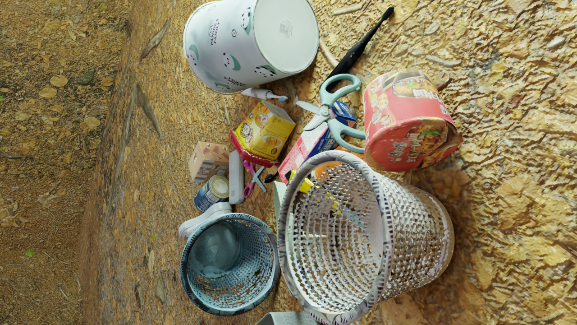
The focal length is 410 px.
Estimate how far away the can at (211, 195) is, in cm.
119.3
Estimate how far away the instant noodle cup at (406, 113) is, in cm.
62.1
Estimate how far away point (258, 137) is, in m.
0.91
